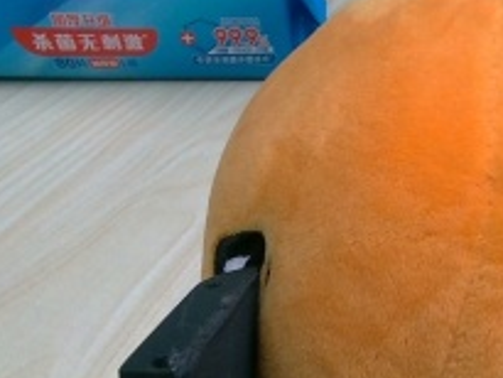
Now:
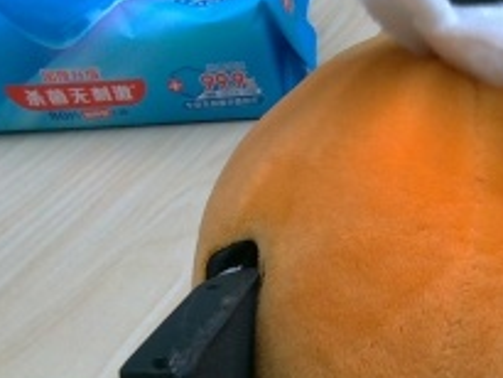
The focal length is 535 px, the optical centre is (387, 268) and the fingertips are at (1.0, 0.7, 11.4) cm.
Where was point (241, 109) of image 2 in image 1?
[252, 68]
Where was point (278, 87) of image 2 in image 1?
[289, 46]
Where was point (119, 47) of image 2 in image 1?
out of view
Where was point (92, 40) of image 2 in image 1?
out of view
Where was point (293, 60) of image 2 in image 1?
[306, 21]
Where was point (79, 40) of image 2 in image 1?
out of view
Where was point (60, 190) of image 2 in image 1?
[66, 136]
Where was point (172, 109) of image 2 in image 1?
[183, 63]
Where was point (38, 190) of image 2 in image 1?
[43, 135]
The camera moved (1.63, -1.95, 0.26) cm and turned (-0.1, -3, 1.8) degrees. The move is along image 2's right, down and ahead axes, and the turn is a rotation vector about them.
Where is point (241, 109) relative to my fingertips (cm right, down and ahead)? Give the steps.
In image 1: (252, 68)
Lens distortion: small
Corrected for the turn = (252, 68) rotated by (0.1, 3, -1.8) degrees = (275, 73)
Disparity in y = 73 - 109 = -36 px
Pixels from centre = 73 - 268 = -195 px
Depth = (focal length × move down - pixels from centre × move ahead) / disparity = (535 × (-1.95) - (-195) × 0.26) / (-36) = (-1043.25 - (-50.7)) / (-36) = -992.55 / (-36) = 27.6 cm
Right of the camera = (x - centre x) × depth / focal length = (241 - 387) × 27.6 / 535 = -7.5 cm
Down from the camera = (y - centre y) × depth / focal length = (109 - 268) × 27.6 / 535 = -8.2 cm
From the fingertips = (right, down, depth) - fingertips = (-7.5, -8.2, 27.6) - (1.0, 0.7, 11.4) = (-8.5, -8.9, 16.2) cm
Between the fingers? no
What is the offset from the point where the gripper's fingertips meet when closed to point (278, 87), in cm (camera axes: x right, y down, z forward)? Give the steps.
In image 1: (289, 46)
Lens distortion: small
Corrected for the turn = (289, 46) rotated by (0.1, 3, -1.8) degrees = (311, 50)
Disparity in y = 50 - 87 = -37 px
Pixels from centre = 50 - 268 = -218 px
Depth = (focal length × move down - pixels from centre × move ahead) / disparity = (535 × (-1.95) - (-218) × 0.26) / (-37) = (-1043.25 - (-56.68)) / (-37) = -986.57 / (-37) = 26.7 cm
Right of the camera = (x - centre x) × depth / focal length = (278 - 387) × 26.7 / 535 = -5.4 cm
Down from the camera = (y - centre y) × depth / focal length = (87 - 268) × 26.7 / 535 = -9.0 cm
From the fingertips = (right, down, depth) - fingertips = (-5.4, -9.0, 26.7) - (1.0, 0.7, 11.4) = (-6.4, -9.7, 15.3) cm
Between the fingers? no
